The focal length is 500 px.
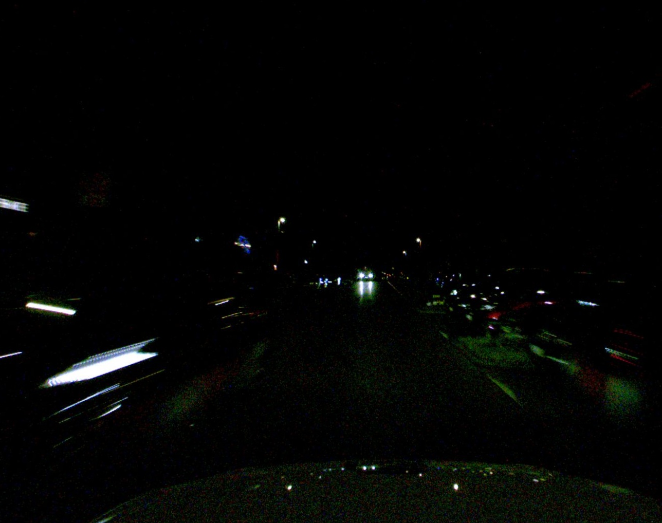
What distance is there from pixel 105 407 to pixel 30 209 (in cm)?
1741

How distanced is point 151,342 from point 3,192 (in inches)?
630

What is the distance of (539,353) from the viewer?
21.3ft

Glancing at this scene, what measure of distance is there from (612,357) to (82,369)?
381 cm

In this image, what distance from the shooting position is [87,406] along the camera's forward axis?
3.48m

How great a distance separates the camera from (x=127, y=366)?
3.66 metres

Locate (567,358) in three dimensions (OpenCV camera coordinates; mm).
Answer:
(2480, 1001, 4941)

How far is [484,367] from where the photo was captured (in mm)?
7713

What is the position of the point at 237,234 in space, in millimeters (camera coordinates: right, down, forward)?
(-6114, -1728, 34748)

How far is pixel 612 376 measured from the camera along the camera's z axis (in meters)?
3.52

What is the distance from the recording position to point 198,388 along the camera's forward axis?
4.24m

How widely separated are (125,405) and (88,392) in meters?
0.27

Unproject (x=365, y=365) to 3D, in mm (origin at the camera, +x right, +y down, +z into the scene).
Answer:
(627, 1722, 8261)

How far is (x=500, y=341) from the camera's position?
9.51 metres

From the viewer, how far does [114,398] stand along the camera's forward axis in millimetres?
3715

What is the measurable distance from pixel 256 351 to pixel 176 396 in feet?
7.75

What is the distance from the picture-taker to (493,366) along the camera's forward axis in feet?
25.4
